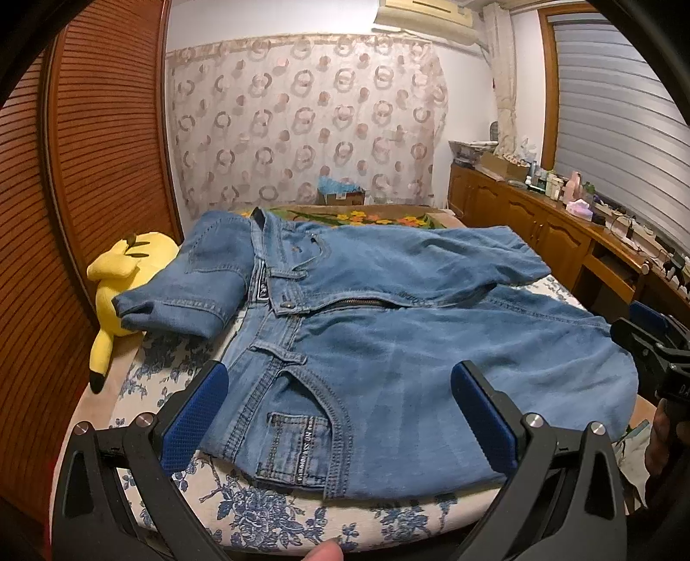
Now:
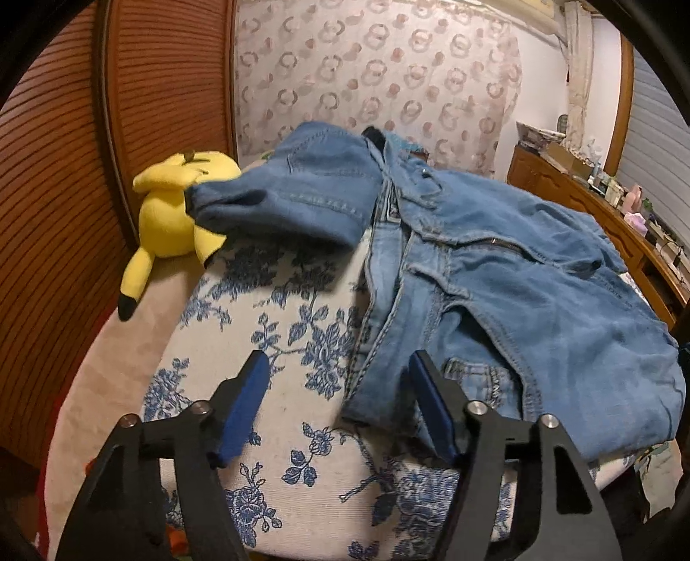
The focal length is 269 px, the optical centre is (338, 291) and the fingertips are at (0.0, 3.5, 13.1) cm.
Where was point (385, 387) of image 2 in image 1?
[220, 436]
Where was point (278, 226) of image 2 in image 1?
[163, 329]
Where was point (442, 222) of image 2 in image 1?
[306, 291]
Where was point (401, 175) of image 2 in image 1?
[280, 250]
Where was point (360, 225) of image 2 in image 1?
[218, 317]
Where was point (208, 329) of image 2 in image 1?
[134, 399]
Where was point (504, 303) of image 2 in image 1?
[339, 360]
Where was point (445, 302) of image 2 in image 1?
[279, 369]
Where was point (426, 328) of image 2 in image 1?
[253, 392]
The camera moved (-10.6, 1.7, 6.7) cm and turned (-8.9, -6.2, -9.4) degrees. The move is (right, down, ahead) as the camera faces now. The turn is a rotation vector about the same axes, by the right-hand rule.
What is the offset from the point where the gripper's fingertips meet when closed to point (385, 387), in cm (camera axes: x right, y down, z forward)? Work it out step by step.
In image 1: (220, 436)
Lens distortion: too large to triangulate
Estimated depth: about 12.3 cm
Right of the camera: about 2.3 cm
Down from the camera: about 4.6 cm
From the fingertips = (right, down, depth) - fingertips = (2.3, 4.6, 12.3) - (0.0, 3.5, 13.1) = (2.3, 1.1, -0.8) cm
Would closing now pinch that exact spot? maybe
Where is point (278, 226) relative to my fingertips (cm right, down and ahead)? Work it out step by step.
In image 1: (163, 329)
Lens distortion: too large to triangulate
Estimated depth: about 16.9 cm
Right of the camera: about -3.9 cm
Down from the camera: about -4.3 cm
From the fingertips = (right, down, depth) - fingertips = (-3.9, -4.3, 16.9) - (0.0, 3.5, 13.1) = (-3.9, -7.8, 3.8) cm
Would closing now pinch that exact spot? no
